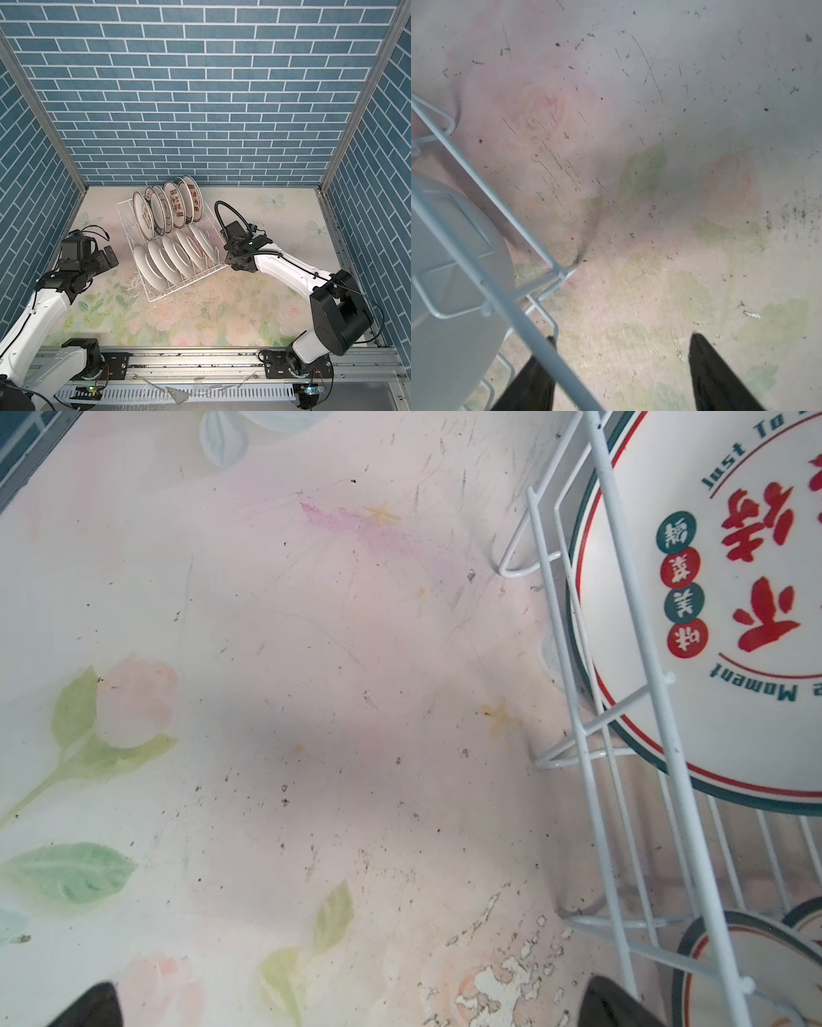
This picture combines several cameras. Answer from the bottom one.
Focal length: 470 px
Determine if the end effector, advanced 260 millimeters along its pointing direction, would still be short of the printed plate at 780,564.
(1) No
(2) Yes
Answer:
1
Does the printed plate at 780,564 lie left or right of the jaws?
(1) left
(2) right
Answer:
2
